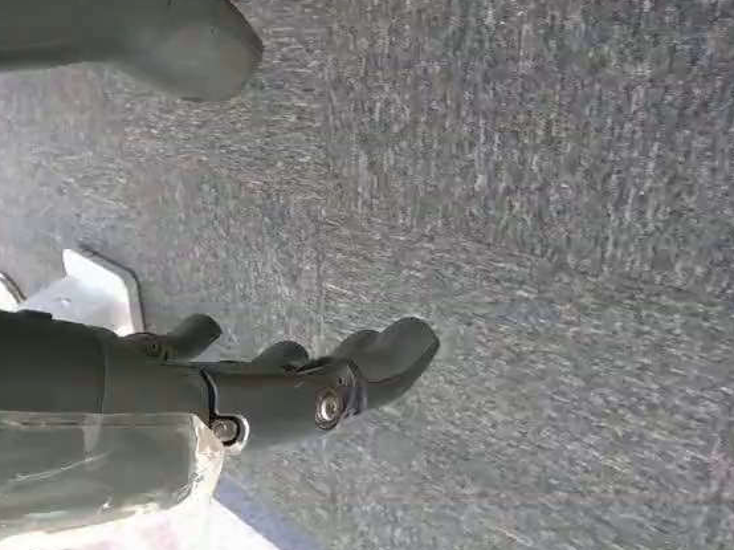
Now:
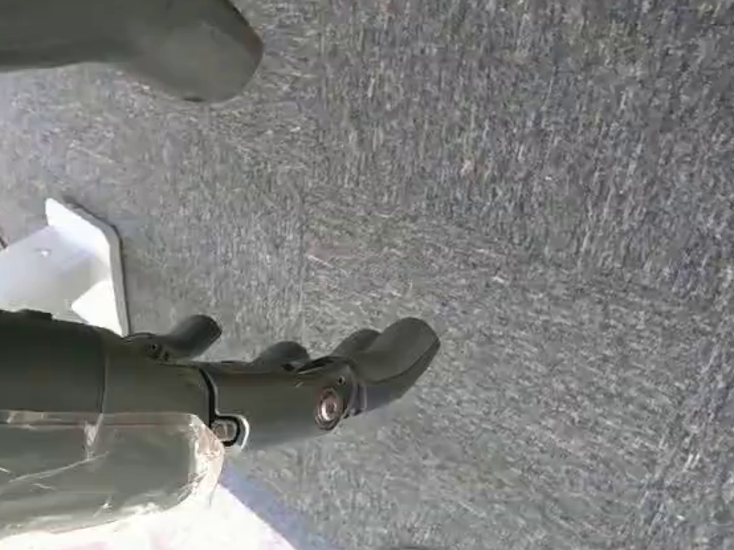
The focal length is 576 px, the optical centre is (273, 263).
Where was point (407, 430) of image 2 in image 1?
[442, 457]
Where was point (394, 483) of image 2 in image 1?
[433, 515]
